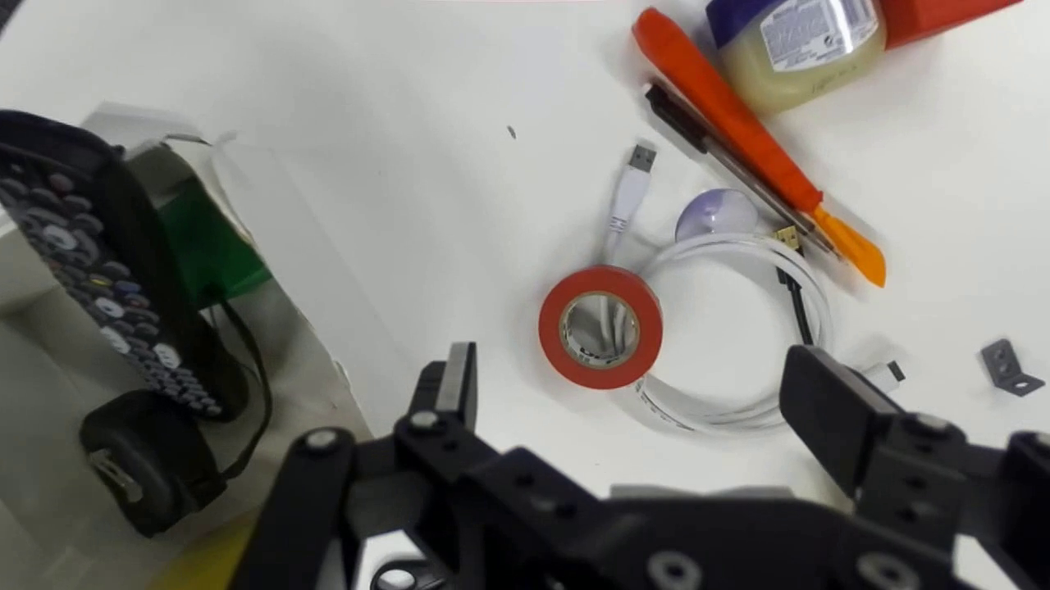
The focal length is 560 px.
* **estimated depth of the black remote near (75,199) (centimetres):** 18.1
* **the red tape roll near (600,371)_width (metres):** 0.065
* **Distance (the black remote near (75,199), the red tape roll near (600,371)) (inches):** 9.2
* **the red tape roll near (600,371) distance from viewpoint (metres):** 0.300
